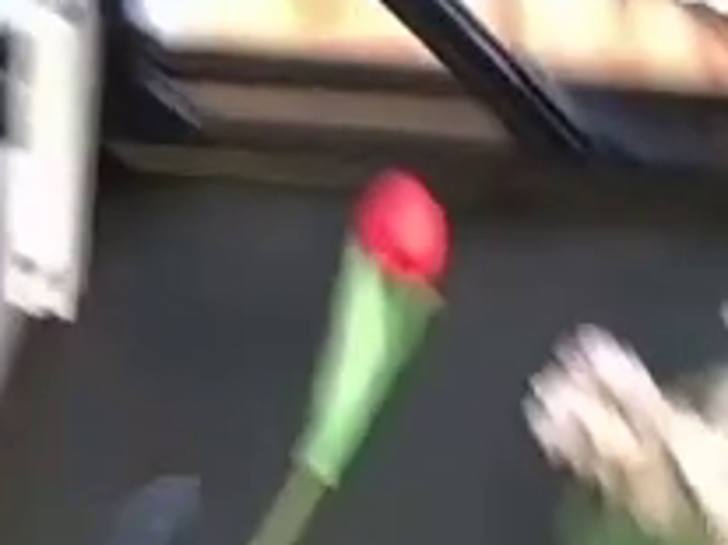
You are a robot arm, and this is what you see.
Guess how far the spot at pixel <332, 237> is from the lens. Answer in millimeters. 548 millimeters.
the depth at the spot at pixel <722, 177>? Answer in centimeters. 56.7 centimeters.
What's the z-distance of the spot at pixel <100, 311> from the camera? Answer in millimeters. 514 millimeters.
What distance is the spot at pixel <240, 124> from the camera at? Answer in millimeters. 587 millimeters.
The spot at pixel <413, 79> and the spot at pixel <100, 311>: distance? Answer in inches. 8.3 inches.
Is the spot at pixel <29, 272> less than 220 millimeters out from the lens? Nope.
